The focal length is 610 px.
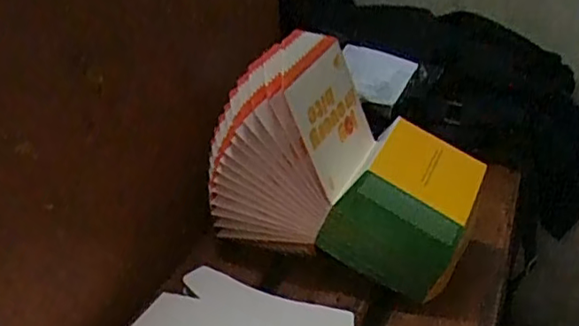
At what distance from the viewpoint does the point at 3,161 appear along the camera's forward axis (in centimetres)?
43.6

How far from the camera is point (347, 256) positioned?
53.5cm

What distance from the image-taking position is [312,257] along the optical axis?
21.69 inches

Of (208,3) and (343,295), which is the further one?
(343,295)

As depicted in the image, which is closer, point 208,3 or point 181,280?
point 208,3

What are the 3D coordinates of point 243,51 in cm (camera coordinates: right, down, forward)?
(-3.8, -9.3, 50.8)

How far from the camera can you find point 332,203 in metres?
0.504

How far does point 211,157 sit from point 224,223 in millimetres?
64

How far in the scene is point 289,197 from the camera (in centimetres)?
52.5

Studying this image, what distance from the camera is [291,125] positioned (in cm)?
47.8

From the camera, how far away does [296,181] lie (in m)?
0.511

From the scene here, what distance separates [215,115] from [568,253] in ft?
2.358

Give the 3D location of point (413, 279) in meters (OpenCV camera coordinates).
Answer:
(0.108, 0.101, 0.527)

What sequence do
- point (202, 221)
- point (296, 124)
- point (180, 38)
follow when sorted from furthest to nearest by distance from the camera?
1. point (202, 221)
2. point (180, 38)
3. point (296, 124)

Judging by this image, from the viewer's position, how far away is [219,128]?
21.61 inches

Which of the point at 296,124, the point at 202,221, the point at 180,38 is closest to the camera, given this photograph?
the point at 296,124

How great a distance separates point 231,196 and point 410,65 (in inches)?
11.33

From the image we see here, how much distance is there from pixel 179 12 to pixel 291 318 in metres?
0.271

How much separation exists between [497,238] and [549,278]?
47.4 cm

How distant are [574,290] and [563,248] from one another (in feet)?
0.290

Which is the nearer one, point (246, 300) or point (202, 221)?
point (246, 300)

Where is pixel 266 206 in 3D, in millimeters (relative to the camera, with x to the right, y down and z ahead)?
(-21, 39, 543)

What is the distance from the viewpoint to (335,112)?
522mm
